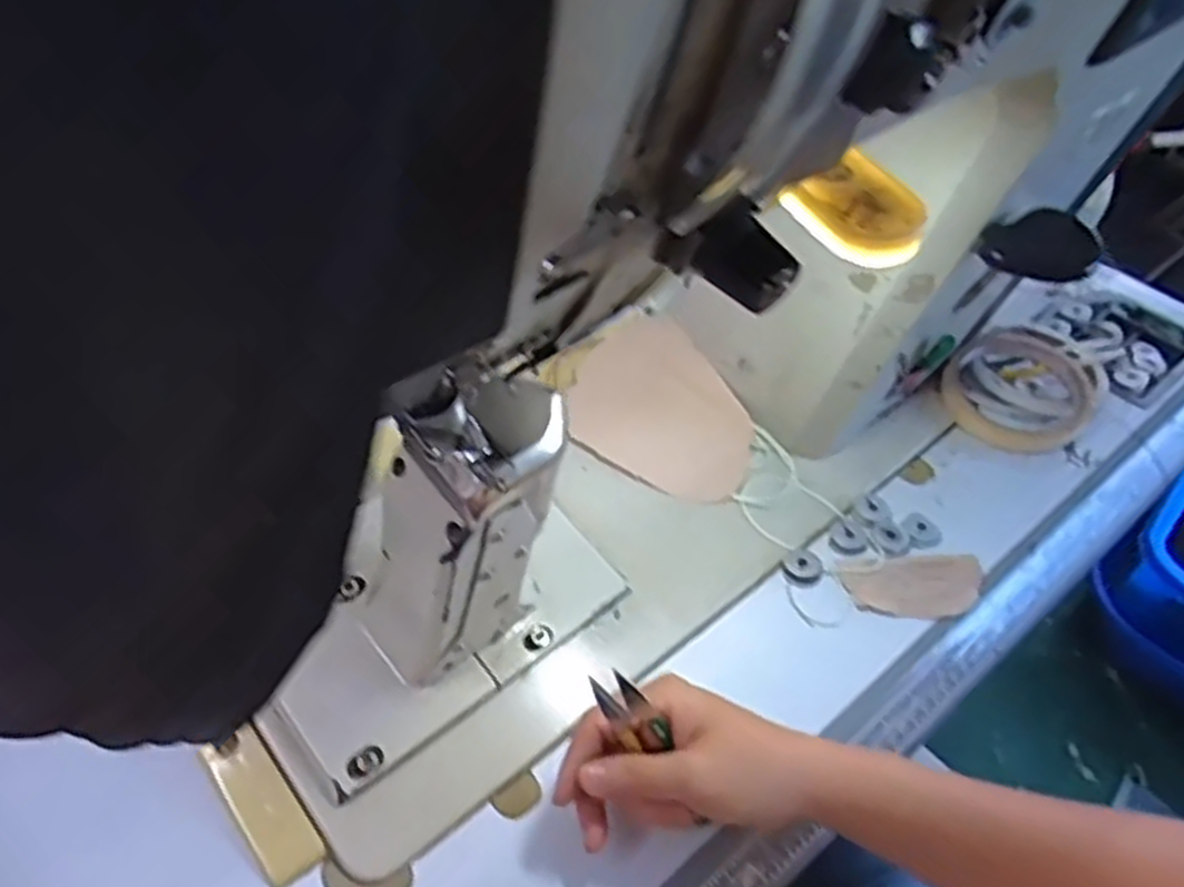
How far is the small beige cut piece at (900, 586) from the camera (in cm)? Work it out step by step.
Endpoints: (841, 585), (983, 578)
Physical span ≈ 8.5 cm
Span in pixels = √((983 - 841)² + (585 - 578)²) = 142 px
Focal length ≈ 880 px
Distance = focal length × physical span / span in pixels = 880 × 8.5 / 142 = 52.7 cm
